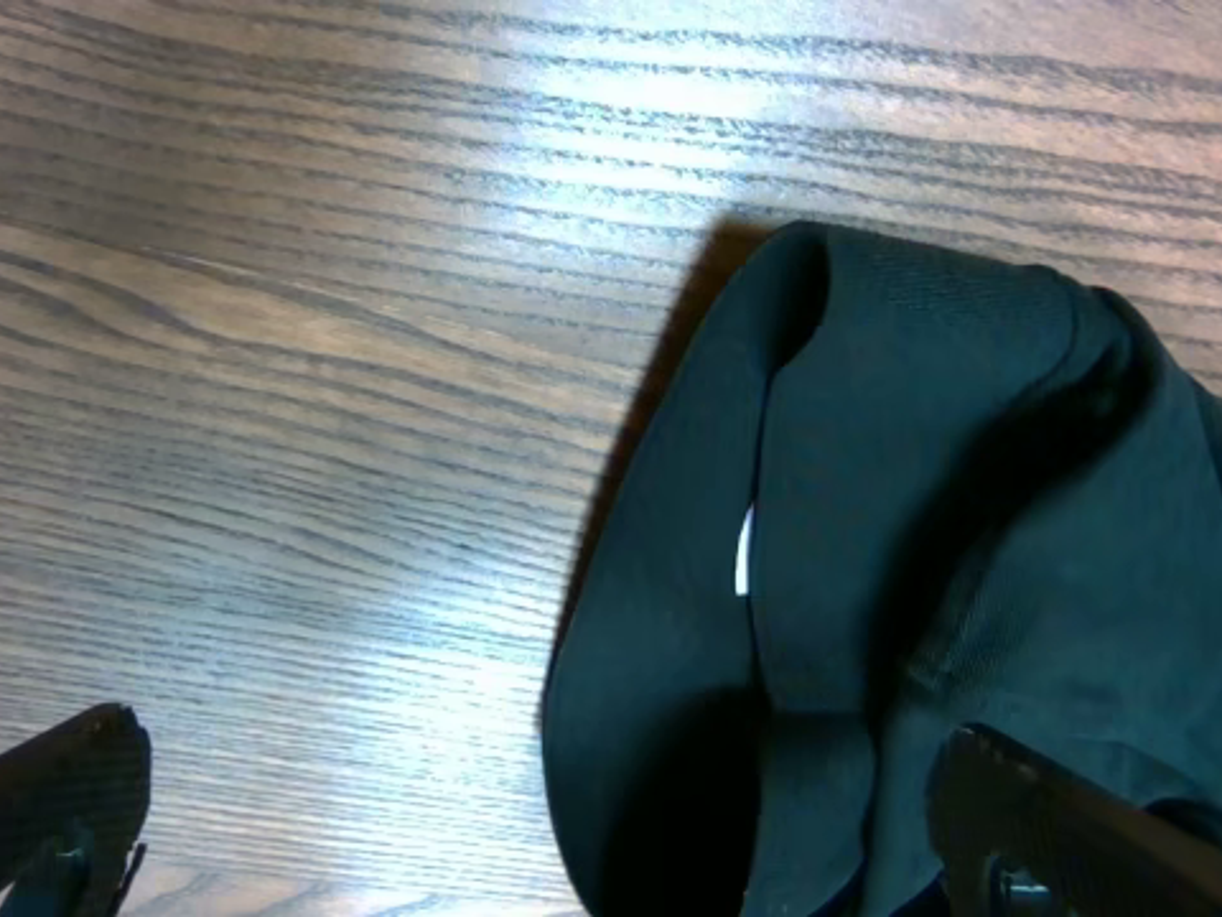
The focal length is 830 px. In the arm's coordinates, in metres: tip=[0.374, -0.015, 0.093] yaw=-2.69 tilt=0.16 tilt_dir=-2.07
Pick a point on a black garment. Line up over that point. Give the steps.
Black garment: at (1055, 559)
Where the gripper would land: (483, 452)
Gap right in the picture ≈ 0.135 m
Gap up in the picture ≈ -0.024 m
Picture right, in the arm's axes = (cos(yaw), sin(yaw)) = (cos(-2.69), sin(-2.69)) = (-0.900, -0.436)
Picture up, in the arm's axes = (-sin(yaw), cos(yaw)) = (0.436, -0.900)
Move = gap right * picture right + gap up * picture up = 0.135 * (-0.900, -0.436) + (-0.024) * (0.436, -0.900) = (-0.132, -0.037) m
Target = tip + move = (0.374, -0.015) + (-0.132, -0.037) = (0.242, -0.052) m
Distance to move = sqrt((-0.132)^2 + (-0.037)^2) = 0.137 m
Lined up already (within 0.02 m)? 0.137 >= 0.02, so no
